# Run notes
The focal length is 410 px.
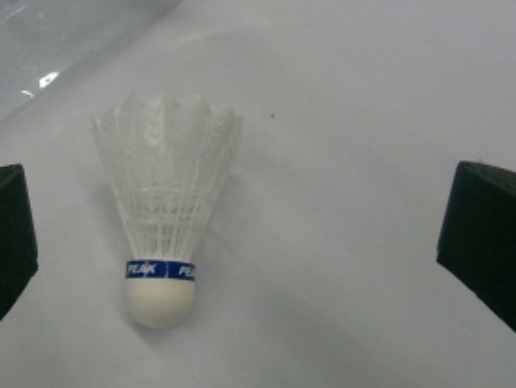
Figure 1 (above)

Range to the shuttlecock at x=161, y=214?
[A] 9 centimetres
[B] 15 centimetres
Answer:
B
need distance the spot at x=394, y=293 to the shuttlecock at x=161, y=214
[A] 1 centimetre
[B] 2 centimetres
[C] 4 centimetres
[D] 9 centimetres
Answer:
D
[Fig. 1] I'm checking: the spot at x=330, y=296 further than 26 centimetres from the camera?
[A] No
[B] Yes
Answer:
A
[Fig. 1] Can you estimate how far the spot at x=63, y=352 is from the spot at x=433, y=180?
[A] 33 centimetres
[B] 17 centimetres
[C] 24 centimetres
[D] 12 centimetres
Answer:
B
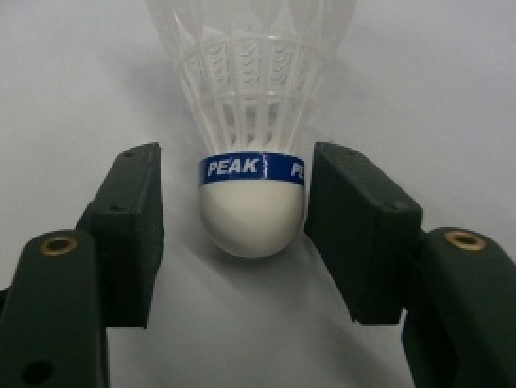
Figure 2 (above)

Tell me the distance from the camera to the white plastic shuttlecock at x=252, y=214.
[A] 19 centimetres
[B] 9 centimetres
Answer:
B
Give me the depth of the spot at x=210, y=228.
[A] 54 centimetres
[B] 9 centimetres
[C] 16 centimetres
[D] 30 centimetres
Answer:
B
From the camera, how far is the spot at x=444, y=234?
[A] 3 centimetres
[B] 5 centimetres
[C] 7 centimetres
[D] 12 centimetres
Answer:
C
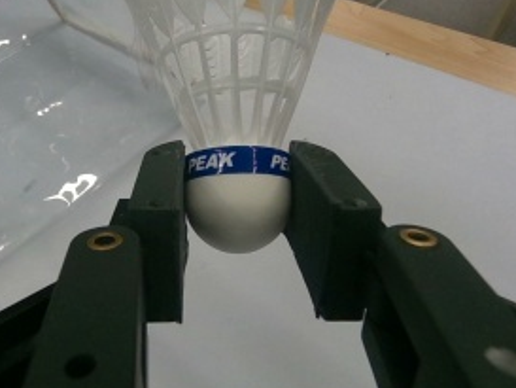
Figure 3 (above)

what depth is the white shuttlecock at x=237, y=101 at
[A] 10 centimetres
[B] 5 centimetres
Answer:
A
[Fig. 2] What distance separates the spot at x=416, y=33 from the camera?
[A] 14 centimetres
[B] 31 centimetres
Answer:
A
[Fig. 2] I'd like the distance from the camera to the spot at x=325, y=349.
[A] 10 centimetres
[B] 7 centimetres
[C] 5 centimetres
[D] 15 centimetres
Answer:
A
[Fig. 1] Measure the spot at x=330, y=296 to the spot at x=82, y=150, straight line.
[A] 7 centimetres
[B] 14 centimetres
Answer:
B
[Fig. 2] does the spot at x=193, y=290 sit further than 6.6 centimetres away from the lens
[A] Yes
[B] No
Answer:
A
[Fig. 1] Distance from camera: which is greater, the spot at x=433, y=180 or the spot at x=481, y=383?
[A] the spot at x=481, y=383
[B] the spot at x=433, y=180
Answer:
B
